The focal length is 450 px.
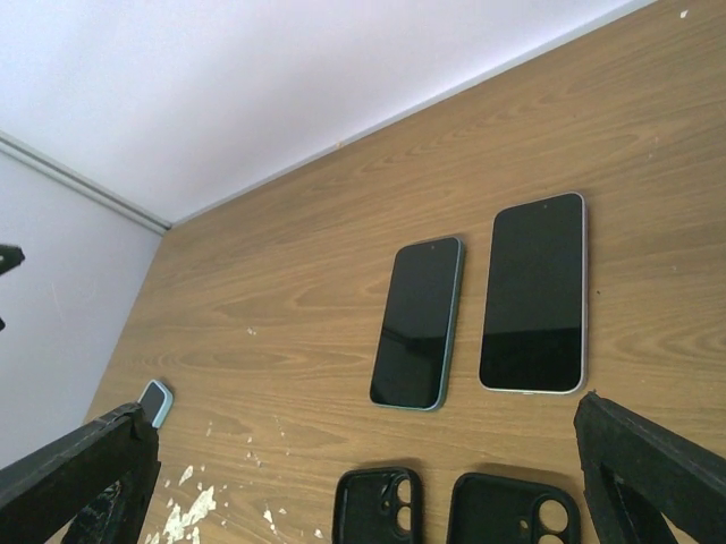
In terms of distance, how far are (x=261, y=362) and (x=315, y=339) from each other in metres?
0.087

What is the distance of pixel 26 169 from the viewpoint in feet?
2.717

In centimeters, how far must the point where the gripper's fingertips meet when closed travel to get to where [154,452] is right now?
4.6

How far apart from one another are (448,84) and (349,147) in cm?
14.8

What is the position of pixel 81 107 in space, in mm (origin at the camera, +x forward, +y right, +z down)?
(673, -435, -256)

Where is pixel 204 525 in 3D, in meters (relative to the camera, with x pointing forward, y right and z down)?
(0.443, -0.161, 0.254)

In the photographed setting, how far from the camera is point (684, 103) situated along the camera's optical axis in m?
0.306

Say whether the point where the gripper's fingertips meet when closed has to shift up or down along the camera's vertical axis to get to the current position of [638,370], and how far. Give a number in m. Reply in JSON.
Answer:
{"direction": "down", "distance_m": 0.023}

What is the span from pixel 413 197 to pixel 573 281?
0.202 meters

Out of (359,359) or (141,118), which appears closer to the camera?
(359,359)

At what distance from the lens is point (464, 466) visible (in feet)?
0.970

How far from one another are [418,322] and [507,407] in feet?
0.335

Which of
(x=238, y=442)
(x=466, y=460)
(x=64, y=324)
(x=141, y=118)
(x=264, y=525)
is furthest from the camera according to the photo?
(x=64, y=324)

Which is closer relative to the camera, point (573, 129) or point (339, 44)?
point (573, 129)

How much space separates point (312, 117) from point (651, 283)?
0.466 meters

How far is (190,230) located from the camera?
33.61 inches

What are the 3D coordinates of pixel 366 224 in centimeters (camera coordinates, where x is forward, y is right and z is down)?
(48.6, 0.2, -5.3)

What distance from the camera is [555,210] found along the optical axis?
32.5cm

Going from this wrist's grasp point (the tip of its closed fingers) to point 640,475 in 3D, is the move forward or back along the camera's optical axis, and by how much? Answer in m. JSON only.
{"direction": "back", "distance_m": 0.022}

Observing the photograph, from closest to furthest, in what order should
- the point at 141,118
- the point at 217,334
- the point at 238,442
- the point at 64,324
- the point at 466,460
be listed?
the point at 466,460 < the point at 238,442 < the point at 217,334 < the point at 141,118 < the point at 64,324

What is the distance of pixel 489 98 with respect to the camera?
444 mm

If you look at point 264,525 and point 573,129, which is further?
point 264,525

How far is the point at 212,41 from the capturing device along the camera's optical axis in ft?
1.699

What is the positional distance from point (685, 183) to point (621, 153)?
0.053 meters

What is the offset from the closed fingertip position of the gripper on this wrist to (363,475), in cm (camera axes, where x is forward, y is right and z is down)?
(24.4, -0.1, 12.2)

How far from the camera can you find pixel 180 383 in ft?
1.991

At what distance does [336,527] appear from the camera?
1.090ft
